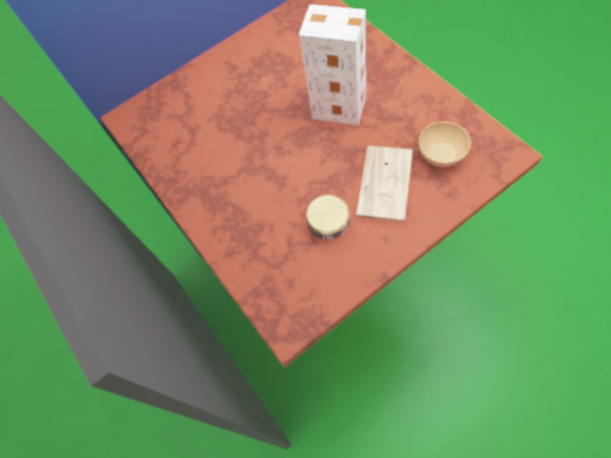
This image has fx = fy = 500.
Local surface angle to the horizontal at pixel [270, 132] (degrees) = 0
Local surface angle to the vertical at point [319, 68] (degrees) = 0
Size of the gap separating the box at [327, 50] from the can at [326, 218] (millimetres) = 199
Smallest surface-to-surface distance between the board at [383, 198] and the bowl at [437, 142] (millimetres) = 19
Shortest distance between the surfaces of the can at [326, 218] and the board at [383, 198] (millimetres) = 14
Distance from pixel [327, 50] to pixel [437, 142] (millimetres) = 304
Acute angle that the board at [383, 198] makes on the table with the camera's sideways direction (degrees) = 79
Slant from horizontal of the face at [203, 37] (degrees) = 90
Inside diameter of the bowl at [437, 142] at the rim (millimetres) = 97
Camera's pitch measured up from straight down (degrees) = 27
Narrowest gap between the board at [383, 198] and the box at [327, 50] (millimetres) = 66
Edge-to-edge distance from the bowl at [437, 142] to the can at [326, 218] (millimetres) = 185
